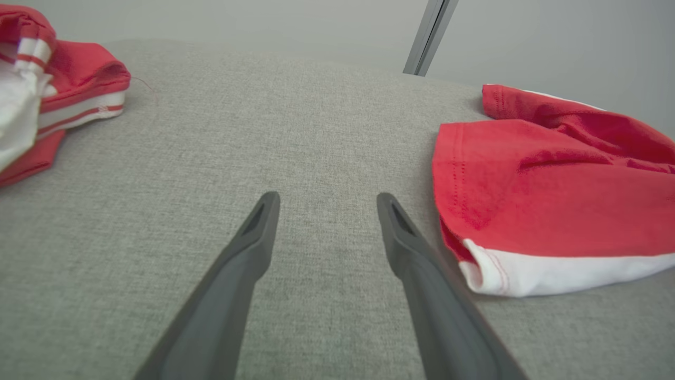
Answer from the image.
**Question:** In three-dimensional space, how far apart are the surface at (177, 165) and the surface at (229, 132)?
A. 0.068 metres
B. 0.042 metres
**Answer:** B.

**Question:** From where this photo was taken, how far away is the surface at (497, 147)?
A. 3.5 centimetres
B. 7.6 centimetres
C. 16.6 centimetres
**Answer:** C.

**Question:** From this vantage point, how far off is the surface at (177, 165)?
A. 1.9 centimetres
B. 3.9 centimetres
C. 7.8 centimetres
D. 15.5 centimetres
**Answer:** D.

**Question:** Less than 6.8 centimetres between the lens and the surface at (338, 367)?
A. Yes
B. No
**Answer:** B.

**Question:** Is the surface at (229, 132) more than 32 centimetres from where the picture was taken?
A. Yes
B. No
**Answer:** B.

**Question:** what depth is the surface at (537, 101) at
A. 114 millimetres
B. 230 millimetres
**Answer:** B.

